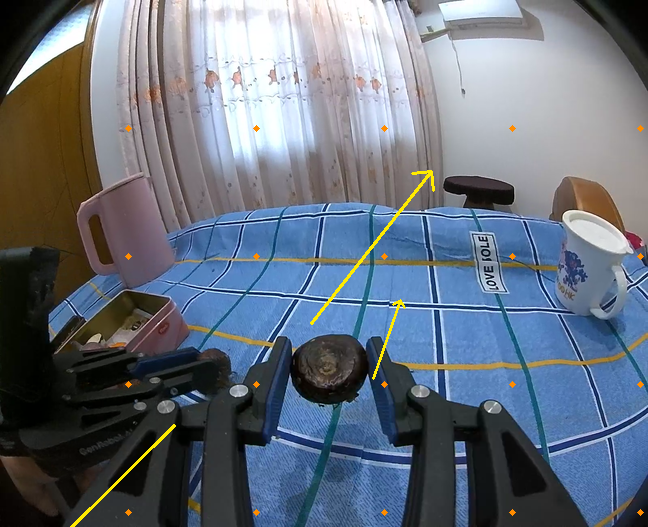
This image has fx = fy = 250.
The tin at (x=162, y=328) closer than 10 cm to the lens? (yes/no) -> No.
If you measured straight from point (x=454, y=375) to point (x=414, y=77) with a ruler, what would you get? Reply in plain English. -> Estimated: 232 cm.
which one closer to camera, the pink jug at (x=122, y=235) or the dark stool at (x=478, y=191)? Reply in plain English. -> The pink jug.
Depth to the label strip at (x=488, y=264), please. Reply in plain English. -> It's roughly 27 cm from the lens.
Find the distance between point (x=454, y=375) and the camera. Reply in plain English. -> Approximately 16 cm.
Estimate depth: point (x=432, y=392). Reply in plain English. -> Its depth is about 8 cm.
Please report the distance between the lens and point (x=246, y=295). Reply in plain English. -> I'd say 31 cm.
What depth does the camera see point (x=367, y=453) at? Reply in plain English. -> 13 cm, roughly.
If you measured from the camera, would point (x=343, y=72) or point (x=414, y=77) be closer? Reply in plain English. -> Closer: point (x=343, y=72)
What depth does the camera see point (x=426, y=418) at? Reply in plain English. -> The depth is 6 cm.
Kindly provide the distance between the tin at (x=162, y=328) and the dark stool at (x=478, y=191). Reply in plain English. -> The distance is about 197 cm.
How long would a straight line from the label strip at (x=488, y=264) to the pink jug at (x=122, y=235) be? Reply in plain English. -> About 61 cm.
